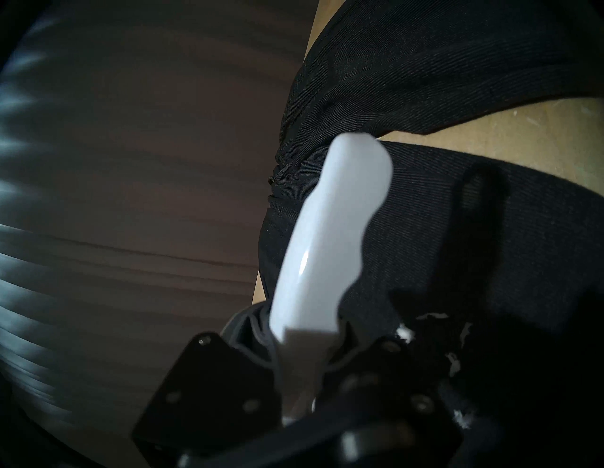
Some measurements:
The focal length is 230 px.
the surface at x=107, y=118 depth from viewpoint: 843 mm
camera range to the surface at x=225, y=231: 1132 mm
the surface at x=139, y=383 vs the surface at x=496, y=71 farther: The surface at x=139, y=383
distance camera to the surface at x=264, y=278: 420 mm
spatial distance the surface at x=264, y=278 to the surface at x=207, y=267: 828 mm
camera depth of the surface at x=207, y=267: 1140 mm
measured depth of the surface at x=447, y=127: 113 mm
